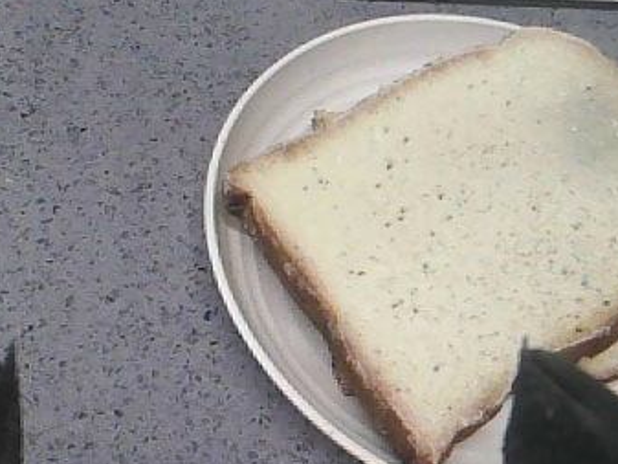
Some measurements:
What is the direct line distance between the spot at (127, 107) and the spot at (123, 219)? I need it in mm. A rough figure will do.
52 millimetres.

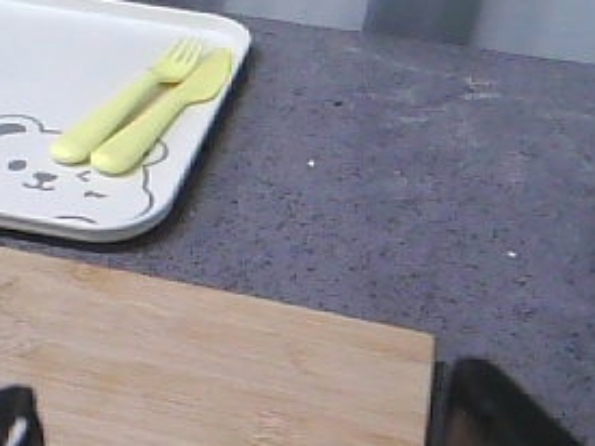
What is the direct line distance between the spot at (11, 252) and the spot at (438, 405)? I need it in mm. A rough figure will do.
186 millimetres.

